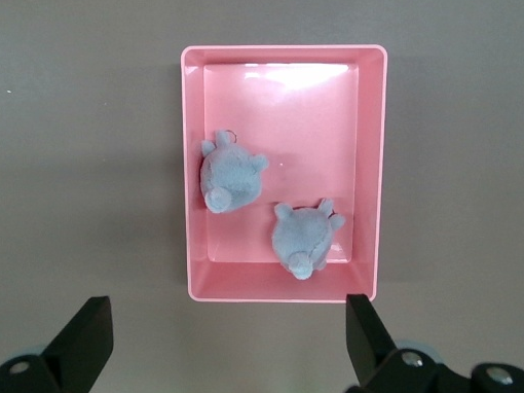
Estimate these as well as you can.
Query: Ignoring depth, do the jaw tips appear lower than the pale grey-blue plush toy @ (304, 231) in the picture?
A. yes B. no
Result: A
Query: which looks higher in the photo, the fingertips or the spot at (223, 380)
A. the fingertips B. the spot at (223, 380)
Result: A
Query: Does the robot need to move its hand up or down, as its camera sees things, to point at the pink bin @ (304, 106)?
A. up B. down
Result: A
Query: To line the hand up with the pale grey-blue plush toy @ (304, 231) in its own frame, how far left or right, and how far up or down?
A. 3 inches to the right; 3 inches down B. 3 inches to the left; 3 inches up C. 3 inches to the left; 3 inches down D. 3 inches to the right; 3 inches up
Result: A
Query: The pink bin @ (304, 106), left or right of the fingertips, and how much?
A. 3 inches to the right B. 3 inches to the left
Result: A
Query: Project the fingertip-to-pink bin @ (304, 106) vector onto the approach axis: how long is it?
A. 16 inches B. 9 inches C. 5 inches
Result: A
